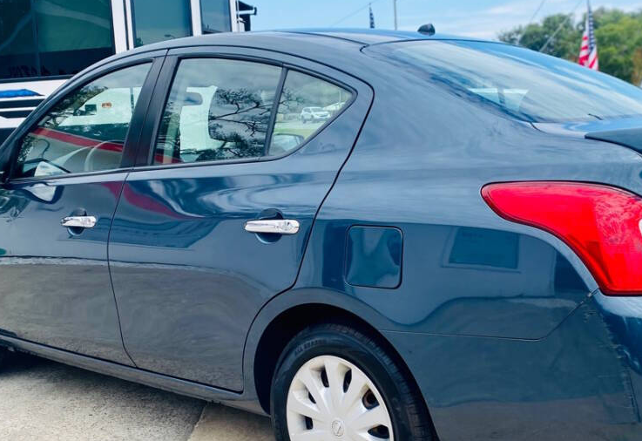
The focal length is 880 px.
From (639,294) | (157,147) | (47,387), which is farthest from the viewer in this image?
(47,387)

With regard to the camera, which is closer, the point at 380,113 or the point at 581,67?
the point at 380,113

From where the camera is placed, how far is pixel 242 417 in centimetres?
392

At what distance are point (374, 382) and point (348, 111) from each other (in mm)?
875

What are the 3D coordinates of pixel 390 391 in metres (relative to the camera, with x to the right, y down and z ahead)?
(0.21, 0.51, 2.60)

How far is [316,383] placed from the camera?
9.31 ft

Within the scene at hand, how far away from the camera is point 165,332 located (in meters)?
3.37

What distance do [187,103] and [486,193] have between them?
147cm

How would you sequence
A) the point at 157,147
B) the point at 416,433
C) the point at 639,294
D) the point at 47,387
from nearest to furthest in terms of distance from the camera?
the point at 639,294
the point at 416,433
the point at 157,147
the point at 47,387

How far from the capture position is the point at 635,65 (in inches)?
3060

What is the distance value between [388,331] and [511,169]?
588mm

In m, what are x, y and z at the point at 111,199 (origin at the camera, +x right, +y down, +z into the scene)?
(-0.83, -0.08, 3.57)

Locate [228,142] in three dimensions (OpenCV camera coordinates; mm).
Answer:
(-332, -282, 3229)

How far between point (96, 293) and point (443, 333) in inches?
69.6

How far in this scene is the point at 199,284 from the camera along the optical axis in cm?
316

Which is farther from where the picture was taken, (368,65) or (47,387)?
(47,387)

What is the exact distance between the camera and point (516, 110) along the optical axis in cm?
271

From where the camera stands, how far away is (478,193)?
243 centimetres

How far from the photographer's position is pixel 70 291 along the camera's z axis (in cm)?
382

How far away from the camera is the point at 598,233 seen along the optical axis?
221 cm

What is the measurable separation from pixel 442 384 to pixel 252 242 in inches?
33.5

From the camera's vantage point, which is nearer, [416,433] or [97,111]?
[416,433]

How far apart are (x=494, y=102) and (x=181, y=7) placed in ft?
24.3
